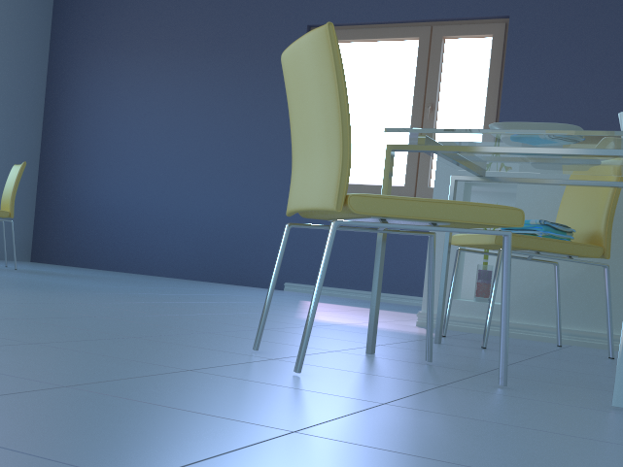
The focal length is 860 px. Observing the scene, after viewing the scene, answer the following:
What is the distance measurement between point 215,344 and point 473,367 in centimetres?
66

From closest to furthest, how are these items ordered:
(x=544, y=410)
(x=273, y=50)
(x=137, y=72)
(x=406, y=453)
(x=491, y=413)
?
(x=406, y=453), (x=491, y=413), (x=544, y=410), (x=273, y=50), (x=137, y=72)

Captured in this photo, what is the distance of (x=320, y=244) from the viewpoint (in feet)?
20.7

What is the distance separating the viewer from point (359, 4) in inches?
249

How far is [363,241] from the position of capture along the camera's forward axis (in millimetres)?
6177

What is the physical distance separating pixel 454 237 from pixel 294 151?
4.31 feet

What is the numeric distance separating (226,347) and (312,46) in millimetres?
754

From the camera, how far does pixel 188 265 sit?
677 centimetres

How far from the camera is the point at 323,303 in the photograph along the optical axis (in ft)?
16.3

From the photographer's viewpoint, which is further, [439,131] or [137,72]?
[137,72]

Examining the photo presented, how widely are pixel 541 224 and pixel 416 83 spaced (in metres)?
3.37

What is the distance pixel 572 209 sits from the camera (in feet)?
10.4

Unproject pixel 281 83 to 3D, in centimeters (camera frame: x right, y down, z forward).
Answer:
(-23, -112, 654)

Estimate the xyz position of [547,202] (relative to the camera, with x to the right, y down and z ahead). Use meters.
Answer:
(0.94, -0.12, 3.51)

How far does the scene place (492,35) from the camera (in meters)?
5.96

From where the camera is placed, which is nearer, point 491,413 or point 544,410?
point 491,413

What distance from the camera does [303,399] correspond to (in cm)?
140

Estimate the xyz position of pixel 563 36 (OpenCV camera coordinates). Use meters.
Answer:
(1.61, -1.26, 5.72)

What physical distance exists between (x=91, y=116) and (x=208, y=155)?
1.23 m

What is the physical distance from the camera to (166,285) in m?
5.26

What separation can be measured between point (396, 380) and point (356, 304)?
3.49m

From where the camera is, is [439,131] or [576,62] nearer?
[439,131]

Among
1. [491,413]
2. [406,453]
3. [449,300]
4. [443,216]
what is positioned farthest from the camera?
[449,300]
